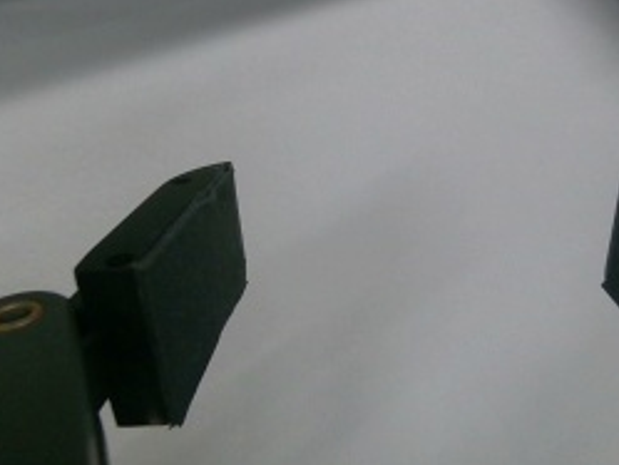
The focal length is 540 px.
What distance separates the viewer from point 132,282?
2.89 inches

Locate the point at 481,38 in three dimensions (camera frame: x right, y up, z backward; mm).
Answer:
(77, 88, -232)

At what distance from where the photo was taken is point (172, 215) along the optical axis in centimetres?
8.6

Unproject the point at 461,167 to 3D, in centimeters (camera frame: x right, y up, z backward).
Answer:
(5.8, 2.5, -19.9)

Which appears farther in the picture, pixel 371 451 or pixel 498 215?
pixel 498 215

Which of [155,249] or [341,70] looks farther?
[341,70]

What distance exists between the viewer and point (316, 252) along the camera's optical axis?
0.176 meters

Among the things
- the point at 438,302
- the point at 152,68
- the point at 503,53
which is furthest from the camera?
the point at 503,53

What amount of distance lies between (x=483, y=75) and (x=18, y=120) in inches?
6.79

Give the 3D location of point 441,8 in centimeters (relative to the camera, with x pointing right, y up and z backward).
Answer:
(6.0, 10.2, -23.6)

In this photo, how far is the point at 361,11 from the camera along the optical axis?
0.227 metres

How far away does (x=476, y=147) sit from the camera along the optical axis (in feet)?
0.672

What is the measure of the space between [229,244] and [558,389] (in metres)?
0.124

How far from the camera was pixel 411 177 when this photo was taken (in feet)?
0.636

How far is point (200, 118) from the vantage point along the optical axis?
19.1 cm

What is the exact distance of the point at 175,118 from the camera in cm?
19.0

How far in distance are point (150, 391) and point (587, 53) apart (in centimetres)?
24.9

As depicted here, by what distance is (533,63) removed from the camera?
231 mm

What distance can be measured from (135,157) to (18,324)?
4.46 inches

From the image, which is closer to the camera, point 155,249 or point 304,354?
point 155,249

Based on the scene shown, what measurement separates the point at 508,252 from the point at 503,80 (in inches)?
3.27

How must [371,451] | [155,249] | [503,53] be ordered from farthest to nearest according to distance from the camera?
1. [503,53]
2. [371,451]
3. [155,249]

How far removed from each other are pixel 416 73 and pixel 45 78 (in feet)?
0.436
